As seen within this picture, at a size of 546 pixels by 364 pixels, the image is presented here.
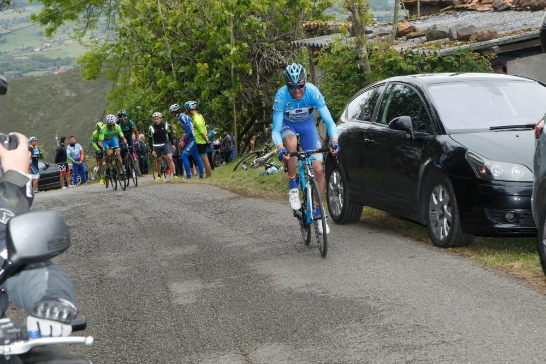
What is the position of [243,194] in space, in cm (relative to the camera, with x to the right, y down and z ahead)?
(-55, 22, 1495)

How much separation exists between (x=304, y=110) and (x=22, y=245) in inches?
249

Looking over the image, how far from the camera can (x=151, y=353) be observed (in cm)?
527

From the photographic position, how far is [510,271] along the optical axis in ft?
23.0

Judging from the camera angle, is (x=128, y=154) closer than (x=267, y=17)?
Yes

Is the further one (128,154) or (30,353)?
(128,154)

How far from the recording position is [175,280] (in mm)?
7480

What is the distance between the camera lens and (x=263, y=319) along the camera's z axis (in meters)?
5.88

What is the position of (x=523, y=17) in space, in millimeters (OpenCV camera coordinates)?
(6666, -4367, 21234)

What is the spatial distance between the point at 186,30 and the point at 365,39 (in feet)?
34.4

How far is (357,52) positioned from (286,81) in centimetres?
879

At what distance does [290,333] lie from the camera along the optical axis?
17.9 ft

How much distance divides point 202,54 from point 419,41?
7395 mm

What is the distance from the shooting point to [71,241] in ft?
35.6

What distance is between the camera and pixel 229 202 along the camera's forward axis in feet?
44.2

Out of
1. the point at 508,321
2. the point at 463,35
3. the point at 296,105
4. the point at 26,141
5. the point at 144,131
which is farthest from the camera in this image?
the point at 144,131

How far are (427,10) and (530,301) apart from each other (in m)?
29.9

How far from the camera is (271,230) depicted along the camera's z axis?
10094mm

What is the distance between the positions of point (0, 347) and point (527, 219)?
226 inches

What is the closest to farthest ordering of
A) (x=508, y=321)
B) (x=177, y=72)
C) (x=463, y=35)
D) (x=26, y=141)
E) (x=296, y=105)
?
1. (x=26, y=141)
2. (x=508, y=321)
3. (x=296, y=105)
4. (x=463, y=35)
5. (x=177, y=72)

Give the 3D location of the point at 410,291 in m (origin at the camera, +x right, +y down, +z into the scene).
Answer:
(1.11, 0.88, 6.44)

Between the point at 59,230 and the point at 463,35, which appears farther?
the point at 463,35

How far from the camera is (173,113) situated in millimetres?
19594
